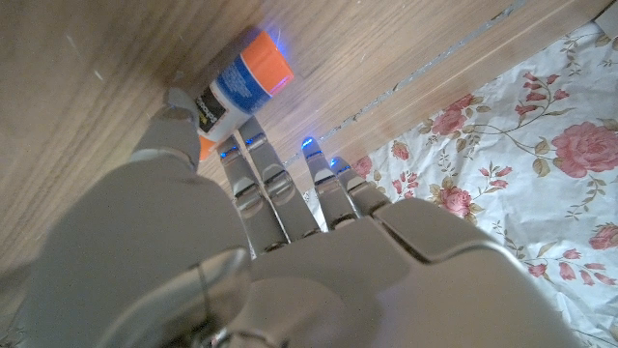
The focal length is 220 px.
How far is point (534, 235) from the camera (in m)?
0.380
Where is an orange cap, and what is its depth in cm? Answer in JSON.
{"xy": [263, 57], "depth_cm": 10.4}
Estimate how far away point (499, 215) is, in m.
0.406
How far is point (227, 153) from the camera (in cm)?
13.8
